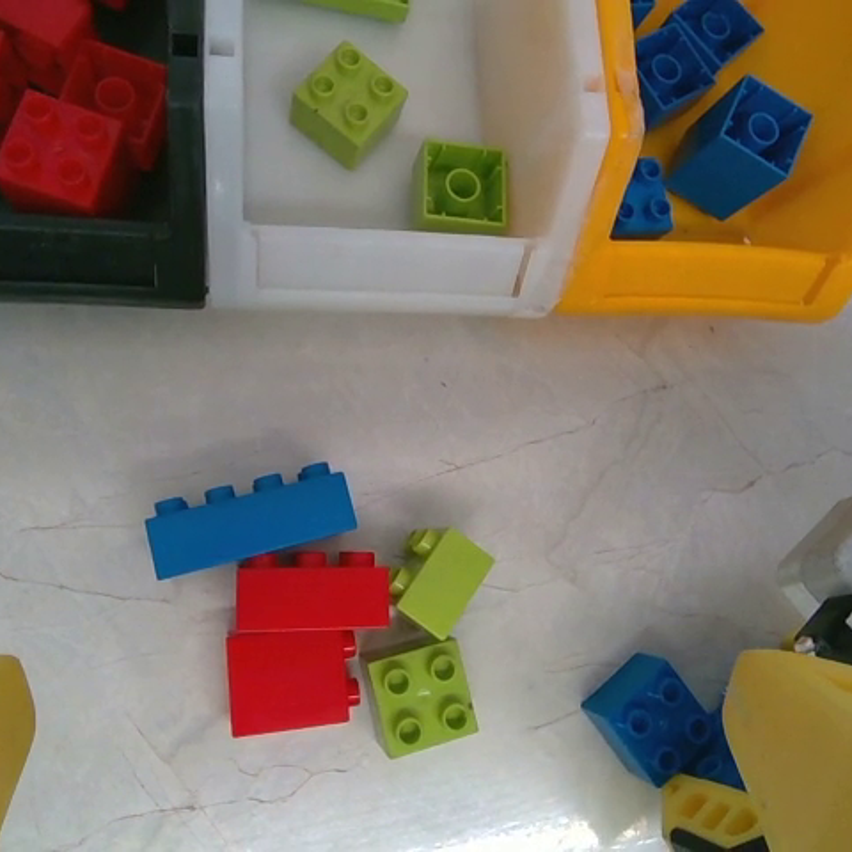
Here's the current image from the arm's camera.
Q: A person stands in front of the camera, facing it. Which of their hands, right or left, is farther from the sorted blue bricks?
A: right
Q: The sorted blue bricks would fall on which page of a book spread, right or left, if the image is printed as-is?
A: right
